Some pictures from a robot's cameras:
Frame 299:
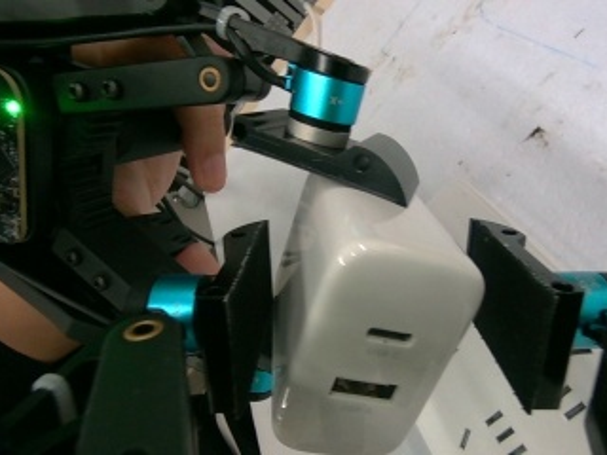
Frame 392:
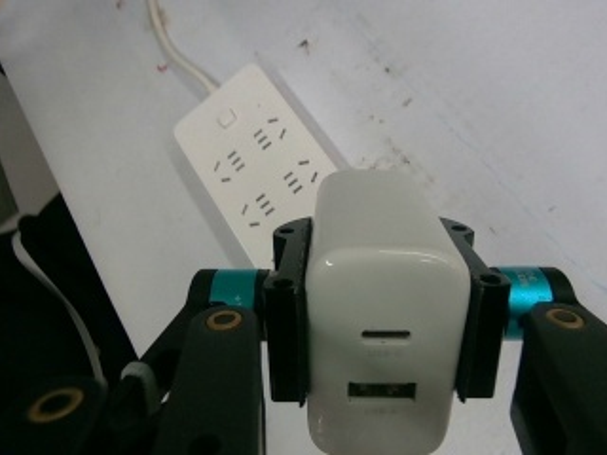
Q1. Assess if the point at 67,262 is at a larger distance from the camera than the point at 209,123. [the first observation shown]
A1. No

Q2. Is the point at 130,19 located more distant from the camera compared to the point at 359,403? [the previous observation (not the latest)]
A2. Yes

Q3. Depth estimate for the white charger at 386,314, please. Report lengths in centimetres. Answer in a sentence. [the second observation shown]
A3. It's 7.5 centimetres away.

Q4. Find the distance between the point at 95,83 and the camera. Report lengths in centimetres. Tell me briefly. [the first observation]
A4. Estimated at 8.4 centimetres.

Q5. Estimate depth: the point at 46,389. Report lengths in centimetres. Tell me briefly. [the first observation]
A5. Looks like 7.3 centimetres.

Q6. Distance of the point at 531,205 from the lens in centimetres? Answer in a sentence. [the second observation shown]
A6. The point at 531,205 sits about 26.1 centimetres away.

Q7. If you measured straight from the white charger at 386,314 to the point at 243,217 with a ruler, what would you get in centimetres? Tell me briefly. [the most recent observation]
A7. Approximately 23.0 centimetres.

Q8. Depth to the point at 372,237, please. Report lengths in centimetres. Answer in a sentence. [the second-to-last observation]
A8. It's roughly 5.2 centimetres from the lens.

